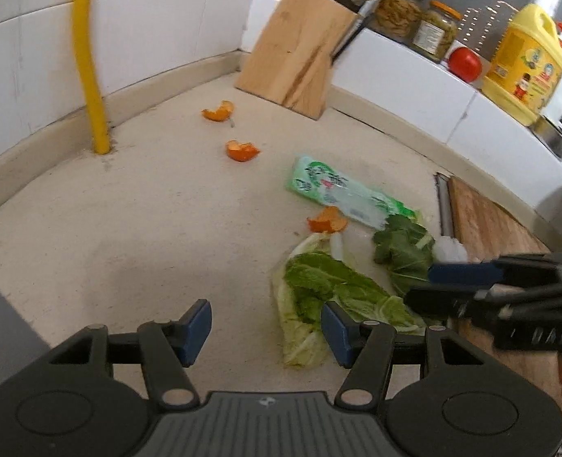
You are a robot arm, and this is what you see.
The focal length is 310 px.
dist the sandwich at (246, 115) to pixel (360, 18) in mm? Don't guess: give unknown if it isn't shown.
unknown
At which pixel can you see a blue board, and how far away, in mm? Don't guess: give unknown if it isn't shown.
unknown
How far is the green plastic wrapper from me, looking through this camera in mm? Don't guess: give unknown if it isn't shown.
336
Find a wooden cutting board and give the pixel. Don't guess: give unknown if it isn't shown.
(489, 222)
